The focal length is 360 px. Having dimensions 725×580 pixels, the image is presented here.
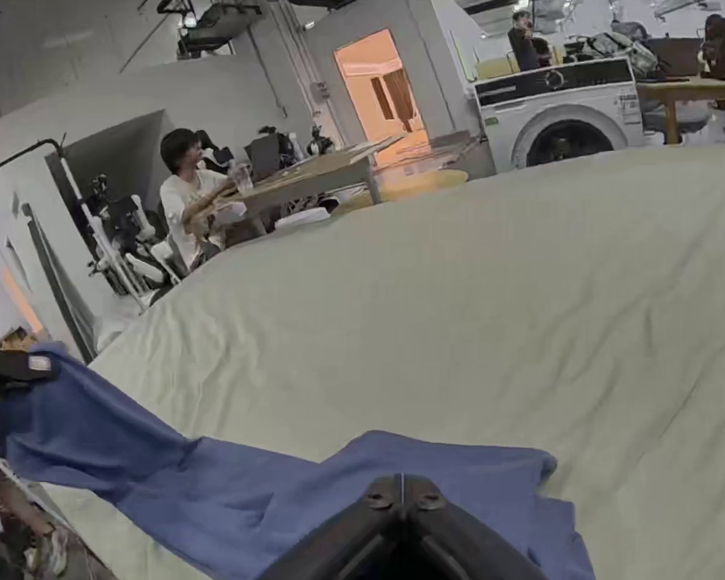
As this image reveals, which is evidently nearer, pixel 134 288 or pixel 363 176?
pixel 363 176

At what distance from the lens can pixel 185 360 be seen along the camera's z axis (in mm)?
629

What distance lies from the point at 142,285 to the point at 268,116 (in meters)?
4.008

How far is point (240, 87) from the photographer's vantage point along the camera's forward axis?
536.5 cm

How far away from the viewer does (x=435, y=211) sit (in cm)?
85.1

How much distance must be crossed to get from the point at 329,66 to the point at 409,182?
5.078 m

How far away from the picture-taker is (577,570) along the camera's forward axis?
0.132m

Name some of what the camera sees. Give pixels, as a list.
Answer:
- shirt [220,498]

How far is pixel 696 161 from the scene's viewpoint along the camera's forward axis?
567mm

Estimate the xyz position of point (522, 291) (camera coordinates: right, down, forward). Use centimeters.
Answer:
(19.5, -0.1, 41.1)

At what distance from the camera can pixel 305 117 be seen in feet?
19.146

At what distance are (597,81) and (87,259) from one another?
4543 mm

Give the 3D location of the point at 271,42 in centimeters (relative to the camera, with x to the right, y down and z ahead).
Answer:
(-168.1, -432.3, 525.9)

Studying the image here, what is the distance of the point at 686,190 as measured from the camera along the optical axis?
1.520 ft

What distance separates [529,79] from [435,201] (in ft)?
2.083

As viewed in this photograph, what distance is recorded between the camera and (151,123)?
436.8 cm

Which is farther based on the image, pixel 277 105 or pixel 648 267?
pixel 277 105
